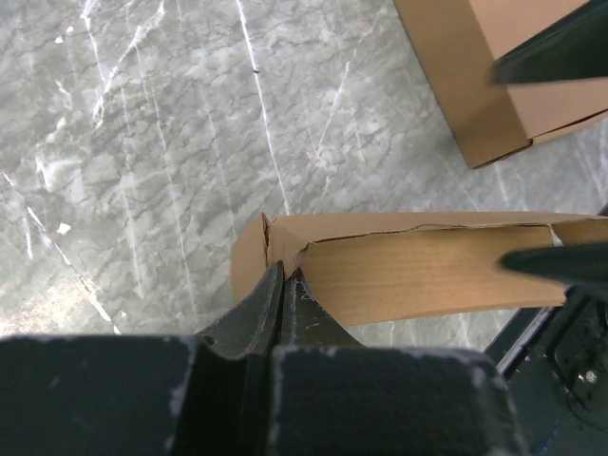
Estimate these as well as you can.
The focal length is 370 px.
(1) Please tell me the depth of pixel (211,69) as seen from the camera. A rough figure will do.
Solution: Maybe 27cm.
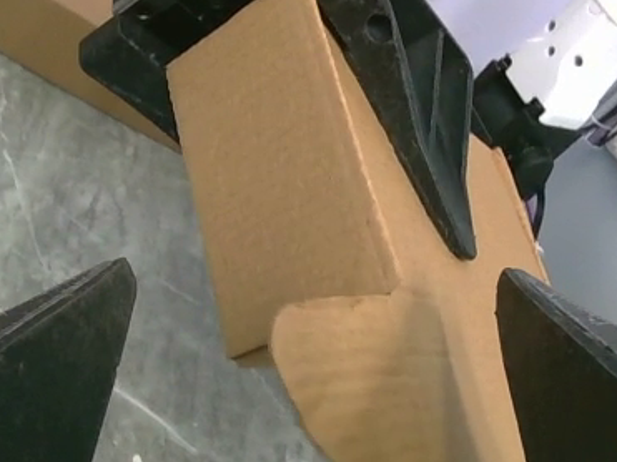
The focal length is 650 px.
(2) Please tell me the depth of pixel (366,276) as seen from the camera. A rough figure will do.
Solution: Maybe 14cm.
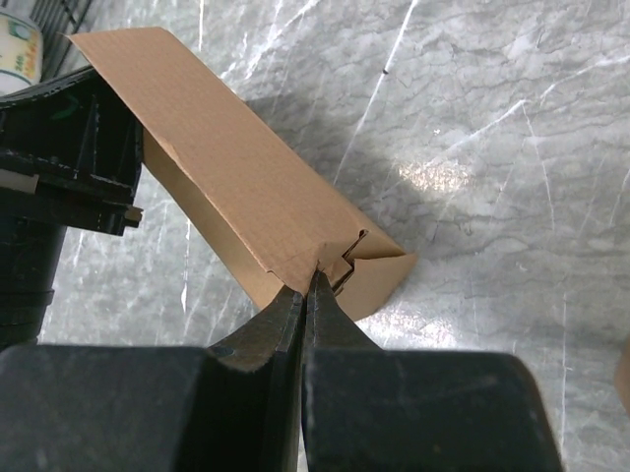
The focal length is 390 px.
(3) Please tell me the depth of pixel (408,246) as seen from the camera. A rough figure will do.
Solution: Maybe 23cm.
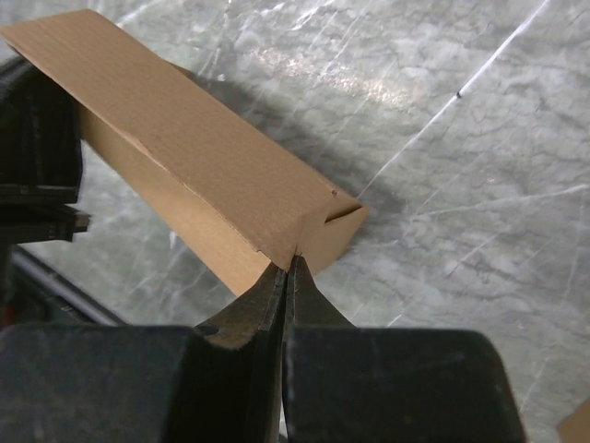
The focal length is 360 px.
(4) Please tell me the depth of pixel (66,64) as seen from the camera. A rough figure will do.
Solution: Maybe 16cm.
